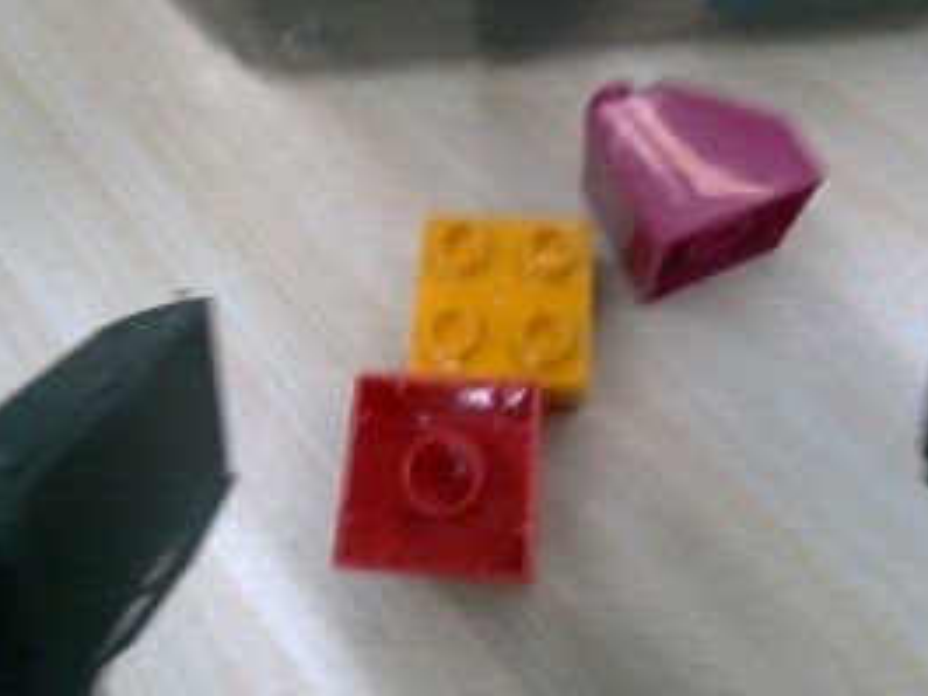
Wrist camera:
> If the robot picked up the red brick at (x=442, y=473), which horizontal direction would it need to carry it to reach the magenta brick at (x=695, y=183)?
Right
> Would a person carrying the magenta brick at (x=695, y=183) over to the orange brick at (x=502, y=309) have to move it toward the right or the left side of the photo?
Left
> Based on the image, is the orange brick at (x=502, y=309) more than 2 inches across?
No
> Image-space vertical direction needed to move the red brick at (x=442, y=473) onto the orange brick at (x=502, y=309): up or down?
Up
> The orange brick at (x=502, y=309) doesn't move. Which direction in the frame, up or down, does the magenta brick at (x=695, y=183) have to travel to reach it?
Down
